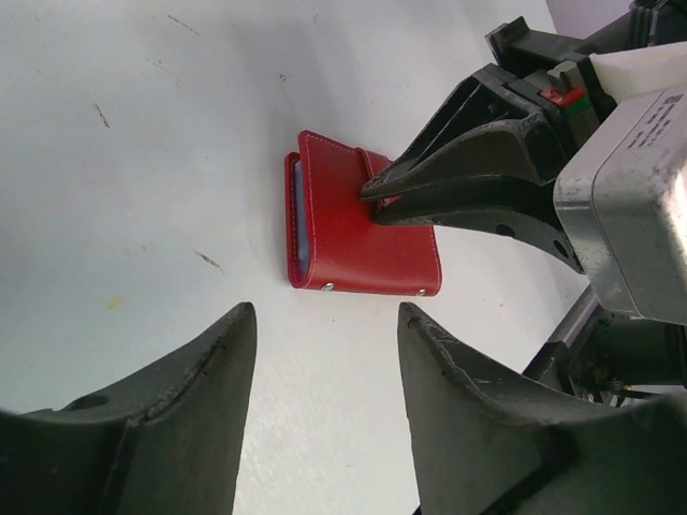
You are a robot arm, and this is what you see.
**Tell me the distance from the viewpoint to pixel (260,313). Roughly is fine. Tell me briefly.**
It's 21cm away.

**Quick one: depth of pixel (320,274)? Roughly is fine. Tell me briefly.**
It's about 22cm away.

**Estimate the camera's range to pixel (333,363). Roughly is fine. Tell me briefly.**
Roughly 23cm.

